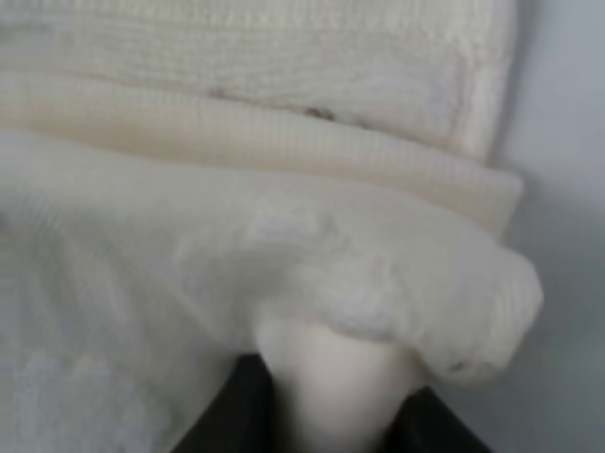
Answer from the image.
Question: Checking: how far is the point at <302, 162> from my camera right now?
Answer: 9.0 centimeters

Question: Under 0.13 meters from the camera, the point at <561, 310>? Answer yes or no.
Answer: Yes

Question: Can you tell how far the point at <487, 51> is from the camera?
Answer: 8.5 centimeters

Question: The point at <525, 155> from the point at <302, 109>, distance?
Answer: 3.6 centimeters

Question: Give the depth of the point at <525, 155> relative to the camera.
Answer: 9.2 centimeters

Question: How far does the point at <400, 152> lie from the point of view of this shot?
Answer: 8.9 centimeters

